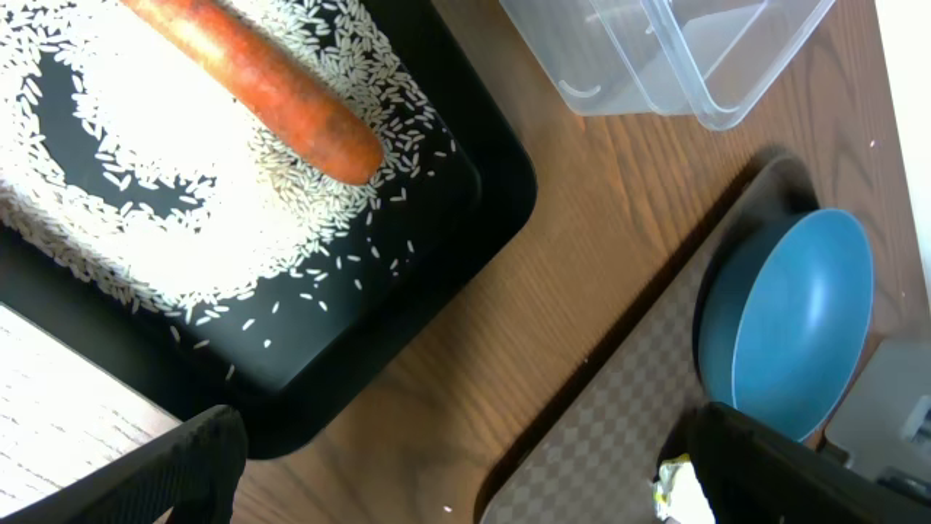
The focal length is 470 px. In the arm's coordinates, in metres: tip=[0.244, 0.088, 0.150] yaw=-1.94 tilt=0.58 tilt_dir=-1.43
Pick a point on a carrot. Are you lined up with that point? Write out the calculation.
Carrot: pixel (293, 102)
Where the gripper would land: (308, 279)
Offset right in the image ≈ -0.008 m
Offset up in the image ≈ 0.078 m
Image right, in the arm's axes = (cos(yaw), sin(yaw)) = (cos(-1.94), sin(-1.94)) = (-0.361, -0.933)
Image up, in the arm's axes = (-sin(yaw), cos(yaw)) = (0.933, -0.361)
Move = offset right × image right + offset up × image up = -0.008 × (-0.361, -0.933) + 0.078 × (0.933, -0.361) = (0.076, -0.021) m
New position = tip + move = (0.244, 0.088) + (0.076, -0.021) = (0.320, 0.067) m
Length of the move = √(0.076² + (-0.021)²) = 0.079 m
Lined up (within 0.02 m)? 0.079 ≥ 0.02, so no
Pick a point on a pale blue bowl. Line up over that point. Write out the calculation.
Pale blue bowl: pixel (787, 312)
Where the gripper would land: (308, 279)
Offset right in the image ≈ 0.414 m
Offset up in the image ≈ -0.070 m
Image right, in the arm's axes = (cos(yaw), sin(yaw)) = (cos(-1.94), sin(-1.94)) = (-0.361, -0.933)
Image up, in the arm's axes = (-sin(yaw), cos(yaw)) = (0.933, -0.361)
Move = offset right × image right + offset up × image up = 0.414 × (-0.361, -0.933) + (-0.070) × (0.933, -0.361) = (-0.215, -0.361) m
New position = tip + move = (0.244, 0.088) + (-0.215, -0.361) = (0.029, -0.273) m
Length of the move = √((-0.215)² + (-0.361)²) = 0.420 m
Lined up to begin with (within 0.02 m)? 0.420 ≥ 0.02, so no
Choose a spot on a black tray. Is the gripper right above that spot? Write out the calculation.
Black tray: pixel (293, 386)
Where the gripper would land: (308, 279)
Offset right in the image ≈ -0.011 m
Offset up in the image ≈ -0.052 m
Image right, in the arm's axes = (cos(yaw), sin(yaw)) = (cos(-1.94), sin(-1.94)) = (-0.361, -0.933)
Image up, in the arm's axes = (-sin(yaw), cos(yaw)) = (0.933, -0.361)
Move = offset right × image right + offset up × image up = -0.011 × (-0.361, -0.933) + (-0.052) × (0.933, -0.361) = (-0.045, 0.029) m
New position = tip + move = (0.244, 0.088) + (-0.045, 0.029) = (0.199, 0.117) m
Length of the move = √((-0.045)² + 0.029²) = 0.054 m
Lined up (within 0.02 m)? 0.054 ≥ 0.02, so no
